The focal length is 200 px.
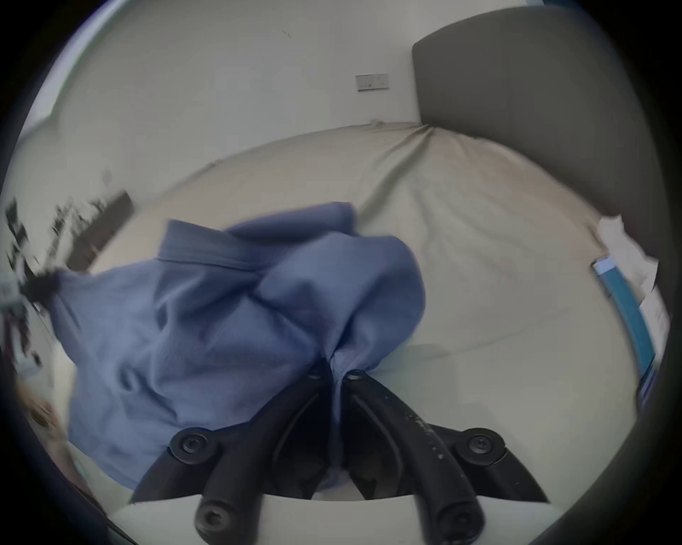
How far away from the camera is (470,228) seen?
0.184 metres

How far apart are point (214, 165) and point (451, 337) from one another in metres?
1.318

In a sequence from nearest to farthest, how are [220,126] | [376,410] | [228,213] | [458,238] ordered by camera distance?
[376,410]
[458,238]
[228,213]
[220,126]

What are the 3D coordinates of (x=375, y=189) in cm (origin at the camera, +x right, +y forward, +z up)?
(5.0, 27.3, 11.9)

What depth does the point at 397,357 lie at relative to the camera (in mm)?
111

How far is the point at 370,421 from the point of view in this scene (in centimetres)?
6.0

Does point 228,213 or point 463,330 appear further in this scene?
point 228,213

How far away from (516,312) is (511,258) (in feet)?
0.208

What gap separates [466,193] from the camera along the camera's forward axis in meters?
0.238

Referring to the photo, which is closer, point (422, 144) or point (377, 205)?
point (377, 205)

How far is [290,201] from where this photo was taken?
292 mm

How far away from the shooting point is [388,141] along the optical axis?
1.687ft

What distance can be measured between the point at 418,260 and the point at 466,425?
0.426ft

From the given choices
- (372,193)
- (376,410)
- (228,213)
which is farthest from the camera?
(228,213)

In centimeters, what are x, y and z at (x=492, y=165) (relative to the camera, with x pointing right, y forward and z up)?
(33.9, 32.7, 24.0)

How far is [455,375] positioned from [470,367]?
0.44 inches

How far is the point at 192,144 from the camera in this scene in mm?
896

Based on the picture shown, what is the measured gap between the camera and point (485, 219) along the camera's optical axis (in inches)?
7.53

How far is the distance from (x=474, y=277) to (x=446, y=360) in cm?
7.6

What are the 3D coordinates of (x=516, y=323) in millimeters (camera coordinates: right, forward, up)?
(125, 105, -36)

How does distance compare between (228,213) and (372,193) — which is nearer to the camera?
(372,193)

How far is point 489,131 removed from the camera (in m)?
0.437

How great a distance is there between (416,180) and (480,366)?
10.94 inches
